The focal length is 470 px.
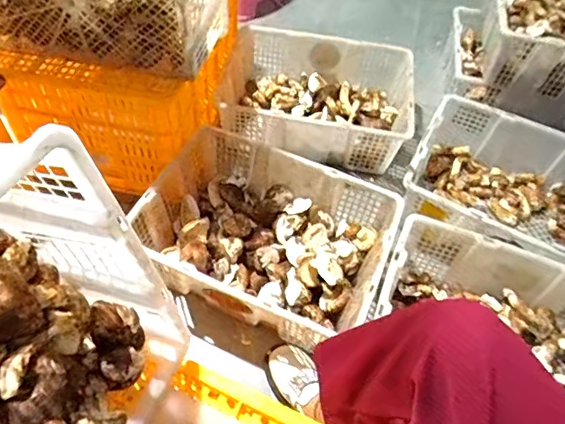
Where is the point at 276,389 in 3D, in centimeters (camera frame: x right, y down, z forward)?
(-1.1, 32.0, 85.7)

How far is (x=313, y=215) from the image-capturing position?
1006 millimetres

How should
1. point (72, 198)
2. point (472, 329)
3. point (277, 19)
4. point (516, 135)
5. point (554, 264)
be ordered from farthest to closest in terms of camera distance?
1. point (277, 19)
2. point (516, 135)
3. point (554, 264)
4. point (472, 329)
5. point (72, 198)

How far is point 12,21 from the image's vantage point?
83.6 cm

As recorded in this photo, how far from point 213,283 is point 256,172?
12.28 inches

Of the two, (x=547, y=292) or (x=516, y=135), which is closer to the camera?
(x=547, y=292)

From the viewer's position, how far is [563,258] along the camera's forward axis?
87.8cm

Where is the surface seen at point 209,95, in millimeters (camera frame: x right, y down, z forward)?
(-177, -283, 1138)

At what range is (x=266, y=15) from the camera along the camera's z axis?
5.396ft

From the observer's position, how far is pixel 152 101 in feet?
2.916

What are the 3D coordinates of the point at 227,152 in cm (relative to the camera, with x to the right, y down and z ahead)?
(-12.7, -13.4, 107.2)

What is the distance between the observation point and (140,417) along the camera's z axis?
1.754 feet

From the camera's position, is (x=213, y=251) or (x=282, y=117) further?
(x=282, y=117)

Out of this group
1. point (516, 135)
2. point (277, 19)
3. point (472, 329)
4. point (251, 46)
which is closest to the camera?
point (472, 329)

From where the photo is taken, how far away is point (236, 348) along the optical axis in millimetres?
922

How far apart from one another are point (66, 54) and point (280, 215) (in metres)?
0.533

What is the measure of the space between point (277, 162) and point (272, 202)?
0.086 m

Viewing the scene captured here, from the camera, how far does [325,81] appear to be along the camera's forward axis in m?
1.305

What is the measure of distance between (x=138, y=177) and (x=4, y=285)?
65.3 centimetres

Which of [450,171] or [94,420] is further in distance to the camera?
[450,171]

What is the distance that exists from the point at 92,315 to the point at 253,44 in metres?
0.961

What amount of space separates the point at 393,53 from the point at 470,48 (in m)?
0.320

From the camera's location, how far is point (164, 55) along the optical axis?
0.856 metres
